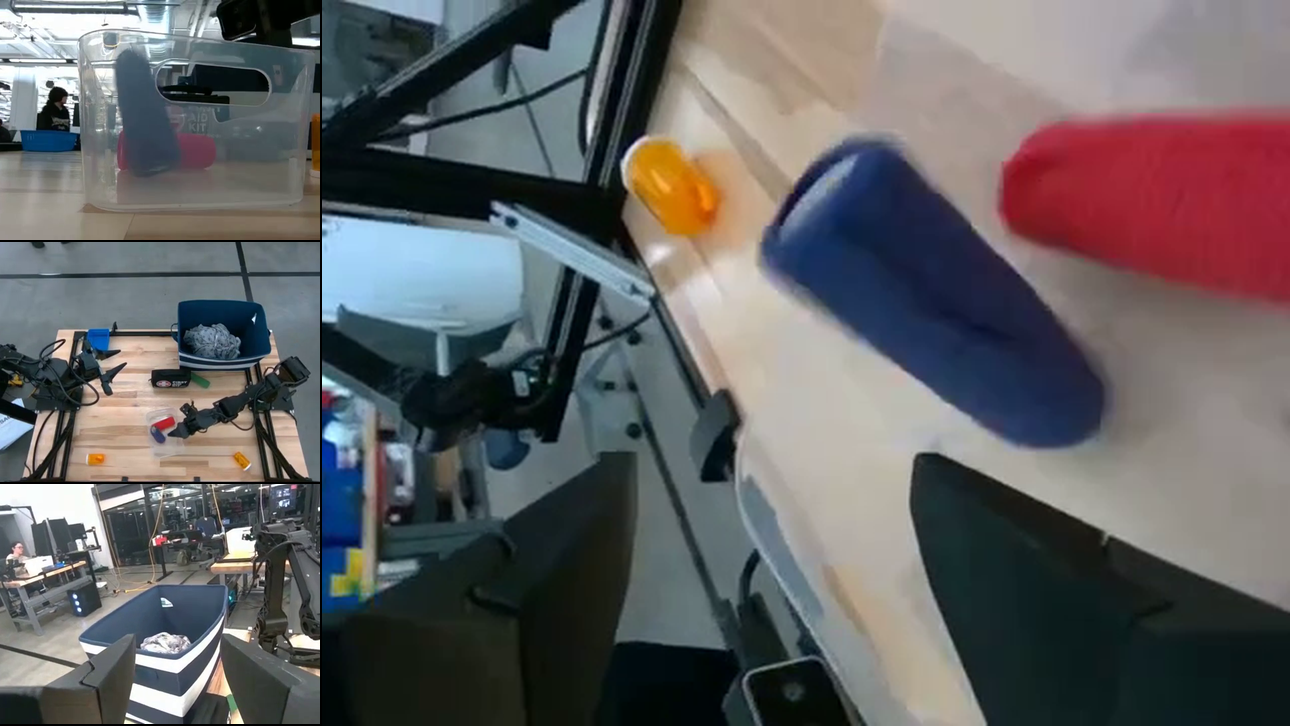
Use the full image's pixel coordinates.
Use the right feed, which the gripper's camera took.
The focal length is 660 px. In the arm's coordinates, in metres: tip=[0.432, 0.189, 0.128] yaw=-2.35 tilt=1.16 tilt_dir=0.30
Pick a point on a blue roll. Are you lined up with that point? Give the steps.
Blue roll: pixel (935, 321)
Spot straight below the gripper: (1220, 458)
Error right in the image ≈ -0.030 m
Error up in the image ≈ 0.035 m
Image right, in the arm's axes = (cos(yaw), sin(yaw)) = (cos(-2.35), sin(-2.35)) = (-0.703, -0.711)
Image up, in the arm's axes = (-sin(yaw), cos(yaw)) = (0.711, -0.703)
Move = error right · image right + error up · image up = -0.030 · (-0.703, -0.711) + 0.035 · (0.711, -0.703) = (0.046, -0.003) m
Target = tip + move = (0.432, 0.189) + (0.046, -0.003) = (0.478, 0.186) m
Length of the move = √(0.046² + (-0.003)²) = 0.046 m
Lined up (within 0.02 m)? 0.046 ≥ 0.02, so no
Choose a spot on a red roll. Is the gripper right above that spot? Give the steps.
Red roll: pixel (1197, 202)
Spot straight below the gripper: (1220, 458)
Error right in the image ≈ 0.019 m (as if seen from straight overhead; perspective puts the point's pixel left of the landing spot)
Error up in the image ≈ 0.056 m
Image right, in the arm's axes = (cos(yaw), sin(yaw)) = (cos(-2.35), sin(-2.35)) = (-0.703, -0.711)
Image up, in the arm's axes = (-sin(yaw), cos(yaw)) = (0.711, -0.703)
Move = error right · image right + error up · image up = 0.019 · (-0.703, -0.711) + 0.056 · (0.711, -0.703) = (0.026, -0.053) m
Target = tip + move = (0.432, 0.189) + (0.026, -0.053) = (0.458, 0.136) m
Length of the move = √(0.026² + (-0.053)²) = 0.059 m
Lined up (within 0.02 m)? 0.059 ≥ 0.02, so no
